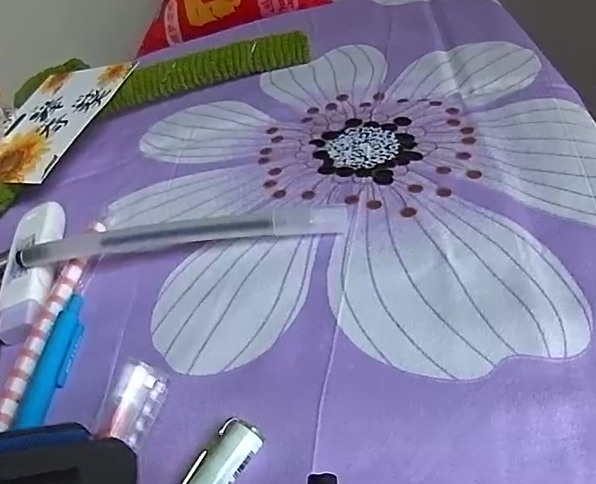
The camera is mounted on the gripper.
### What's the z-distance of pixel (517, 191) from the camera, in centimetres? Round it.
Estimated at 21 cm.

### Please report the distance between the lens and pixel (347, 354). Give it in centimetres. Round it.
It's roughly 17 cm from the lens.

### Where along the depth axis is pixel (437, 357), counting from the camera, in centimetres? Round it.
16 cm or so.

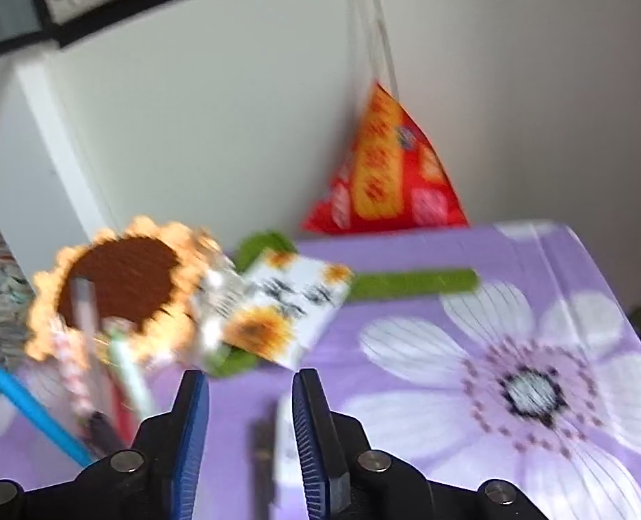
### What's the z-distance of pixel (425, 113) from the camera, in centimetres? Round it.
Estimated at 57 cm.

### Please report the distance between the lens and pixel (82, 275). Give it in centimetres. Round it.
It's roughly 33 cm from the lens.

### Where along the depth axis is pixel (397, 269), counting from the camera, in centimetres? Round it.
39 cm or so.

